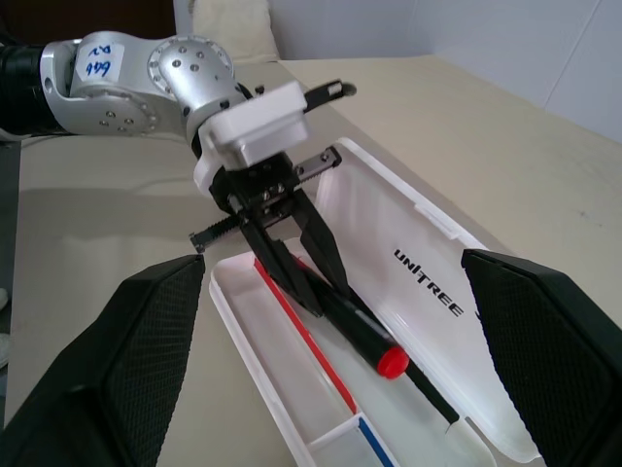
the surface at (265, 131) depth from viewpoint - 19.4 centimeters
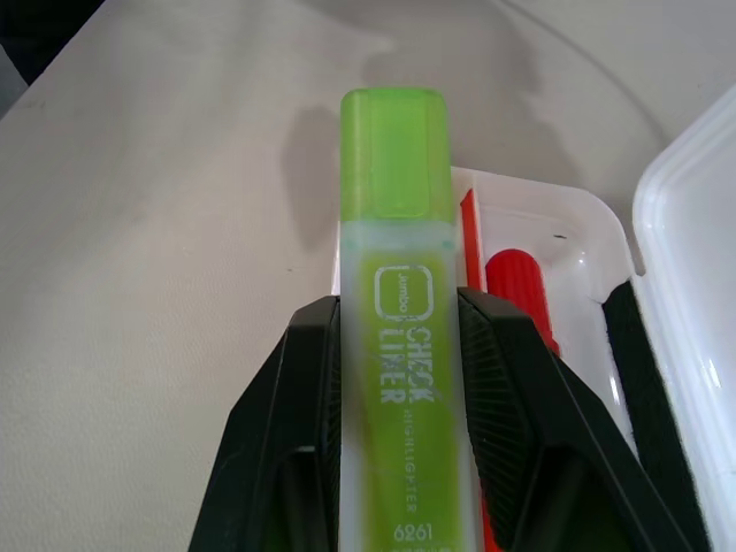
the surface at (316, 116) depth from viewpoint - 18.1 centimeters
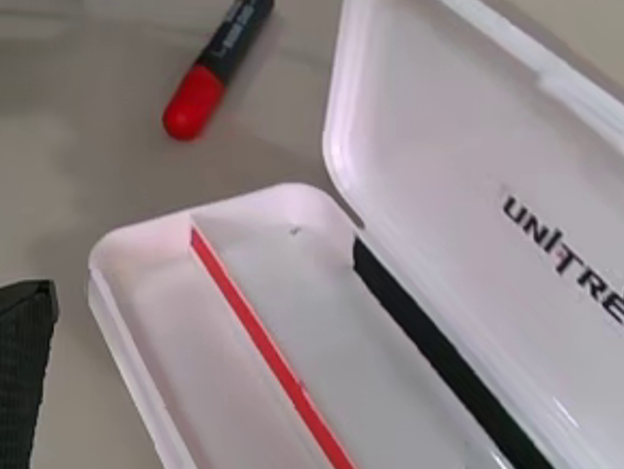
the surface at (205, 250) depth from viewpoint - 30.2 centimeters
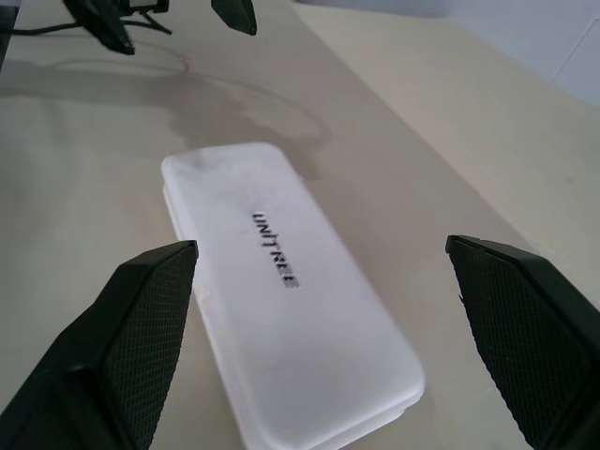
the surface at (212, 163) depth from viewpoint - 25.7 centimeters
